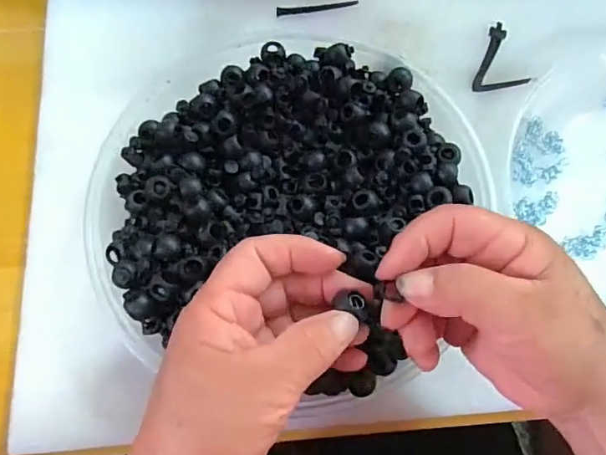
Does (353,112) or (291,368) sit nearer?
(291,368)

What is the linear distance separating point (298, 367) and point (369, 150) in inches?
6.13

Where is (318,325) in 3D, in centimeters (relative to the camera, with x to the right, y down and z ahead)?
(0.7, 4.0, 20.8)

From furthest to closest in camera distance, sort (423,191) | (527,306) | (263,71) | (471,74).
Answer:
(471,74) > (263,71) > (423,191) > (527,306)

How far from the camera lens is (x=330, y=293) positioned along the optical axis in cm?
23.0

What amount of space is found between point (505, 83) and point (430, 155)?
11.2cm

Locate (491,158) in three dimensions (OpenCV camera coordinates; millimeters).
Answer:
(128, -47, 335)

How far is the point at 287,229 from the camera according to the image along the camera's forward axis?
303mm

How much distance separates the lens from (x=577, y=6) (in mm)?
406

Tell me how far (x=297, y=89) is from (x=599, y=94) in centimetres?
22.0

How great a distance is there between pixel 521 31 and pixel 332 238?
9.20 inches

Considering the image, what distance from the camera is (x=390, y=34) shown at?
1.237 ft

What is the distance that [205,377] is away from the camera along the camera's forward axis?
0.19 m

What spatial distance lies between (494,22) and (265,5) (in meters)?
0.17

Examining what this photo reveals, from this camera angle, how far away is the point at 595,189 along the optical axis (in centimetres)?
32.6

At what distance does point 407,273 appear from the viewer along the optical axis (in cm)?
20.8

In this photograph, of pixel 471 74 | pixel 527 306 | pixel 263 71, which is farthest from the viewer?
pixel 471 74

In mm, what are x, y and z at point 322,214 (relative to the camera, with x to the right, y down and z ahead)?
(12, -8, 303)

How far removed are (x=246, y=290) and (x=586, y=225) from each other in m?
0.24

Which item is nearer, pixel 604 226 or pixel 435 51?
pixel 604 226

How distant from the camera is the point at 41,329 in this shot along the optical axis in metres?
0.31

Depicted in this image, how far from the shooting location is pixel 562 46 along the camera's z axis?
37.4 centimetres

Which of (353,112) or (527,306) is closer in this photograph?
(527,306)
